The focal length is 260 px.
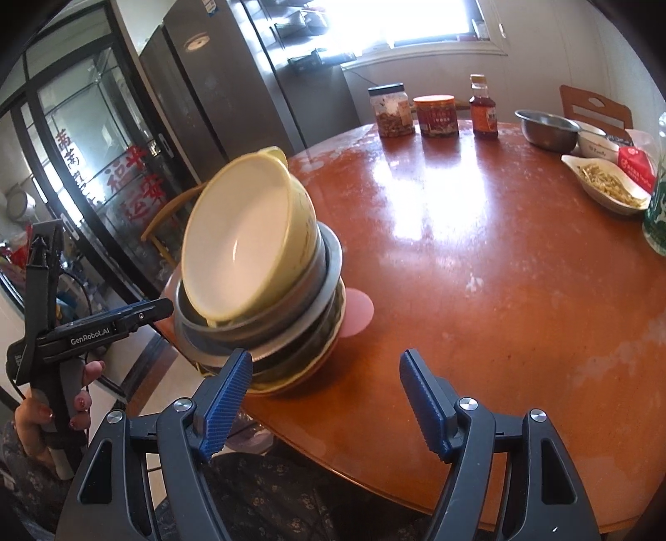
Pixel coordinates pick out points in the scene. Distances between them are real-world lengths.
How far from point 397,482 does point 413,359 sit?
9.1cm

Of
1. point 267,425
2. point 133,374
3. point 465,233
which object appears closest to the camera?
point 267,425

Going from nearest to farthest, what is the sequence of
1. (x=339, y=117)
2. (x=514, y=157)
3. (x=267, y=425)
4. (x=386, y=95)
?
(x=267, y=425), (x=514, y=157), (x=386, y=95), (x=339, y=117)

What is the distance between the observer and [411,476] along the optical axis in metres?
0.119

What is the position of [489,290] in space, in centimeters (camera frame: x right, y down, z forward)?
(13.9, 0.5, 19.2)

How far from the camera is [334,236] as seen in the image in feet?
0.602

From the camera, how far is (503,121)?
0.888 metres

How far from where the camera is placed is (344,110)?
116.6 cm

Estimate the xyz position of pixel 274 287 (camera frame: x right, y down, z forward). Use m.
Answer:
(-0.028, 0.001, 0.132)

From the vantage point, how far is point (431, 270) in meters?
0.229

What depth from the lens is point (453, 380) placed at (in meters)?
0.154

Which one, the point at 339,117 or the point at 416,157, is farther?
the point at 339,117

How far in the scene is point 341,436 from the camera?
6.02 inches

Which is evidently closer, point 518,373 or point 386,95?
point 518,373

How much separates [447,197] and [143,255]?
5.762ft

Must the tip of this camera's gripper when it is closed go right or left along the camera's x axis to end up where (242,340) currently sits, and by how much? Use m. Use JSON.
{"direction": "left", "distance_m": 0.052}

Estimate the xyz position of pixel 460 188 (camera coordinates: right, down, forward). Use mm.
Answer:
(187, -137, 312)

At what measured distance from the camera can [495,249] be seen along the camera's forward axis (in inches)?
8.59

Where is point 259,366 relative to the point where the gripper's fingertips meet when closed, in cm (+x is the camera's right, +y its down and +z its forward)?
(-4.3, 1.3, 1.8)

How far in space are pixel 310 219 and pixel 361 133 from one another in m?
0.679

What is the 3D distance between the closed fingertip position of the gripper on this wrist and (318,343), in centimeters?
3.4

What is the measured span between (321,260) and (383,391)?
0.100 metres

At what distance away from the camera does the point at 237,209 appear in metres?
0.179

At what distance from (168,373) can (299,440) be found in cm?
153.1

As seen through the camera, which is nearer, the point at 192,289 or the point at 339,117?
the point at 192,289

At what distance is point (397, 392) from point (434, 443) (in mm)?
98

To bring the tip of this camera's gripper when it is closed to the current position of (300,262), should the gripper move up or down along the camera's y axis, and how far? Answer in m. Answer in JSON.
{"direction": "up", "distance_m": 0.049}
